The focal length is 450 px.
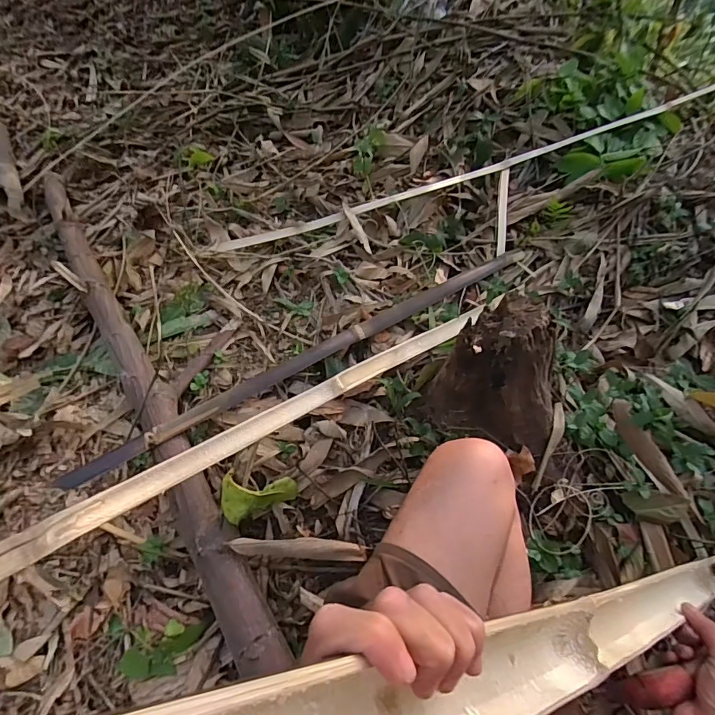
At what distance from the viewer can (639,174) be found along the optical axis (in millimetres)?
1140

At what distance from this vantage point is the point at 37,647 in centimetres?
64.5

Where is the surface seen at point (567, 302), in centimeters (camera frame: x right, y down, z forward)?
(46.1, -12.0, 99.5)

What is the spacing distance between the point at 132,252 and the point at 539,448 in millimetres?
1003

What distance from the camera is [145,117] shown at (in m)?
1.439

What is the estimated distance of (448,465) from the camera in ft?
1.785

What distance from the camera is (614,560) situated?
62.9cm

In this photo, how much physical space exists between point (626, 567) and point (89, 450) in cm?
89.0

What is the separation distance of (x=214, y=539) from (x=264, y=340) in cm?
41.4

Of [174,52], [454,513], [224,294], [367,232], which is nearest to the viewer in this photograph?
[454,513]

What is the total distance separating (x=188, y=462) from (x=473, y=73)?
4.710ft

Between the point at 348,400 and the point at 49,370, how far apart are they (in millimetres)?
624

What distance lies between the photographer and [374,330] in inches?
35.44

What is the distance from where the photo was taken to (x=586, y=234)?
106.2 centimetres

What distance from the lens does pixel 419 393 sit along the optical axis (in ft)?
2.588

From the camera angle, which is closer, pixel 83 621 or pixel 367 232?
pixel 83 621

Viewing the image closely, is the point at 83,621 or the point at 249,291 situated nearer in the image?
the point at 83,621

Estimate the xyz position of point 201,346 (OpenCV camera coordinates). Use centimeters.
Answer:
(-31.2, -2.1, 90.5)

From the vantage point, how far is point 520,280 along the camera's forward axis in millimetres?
1012

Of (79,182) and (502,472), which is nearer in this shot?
(502,472)

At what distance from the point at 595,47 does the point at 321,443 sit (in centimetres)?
164.2

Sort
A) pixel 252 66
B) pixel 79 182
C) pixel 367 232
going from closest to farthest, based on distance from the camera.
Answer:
pixel 367 232 < pixel 79 182 < pixel 252 66

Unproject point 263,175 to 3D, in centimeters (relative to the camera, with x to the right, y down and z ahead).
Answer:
(-26.2, -51.2, 126.9)
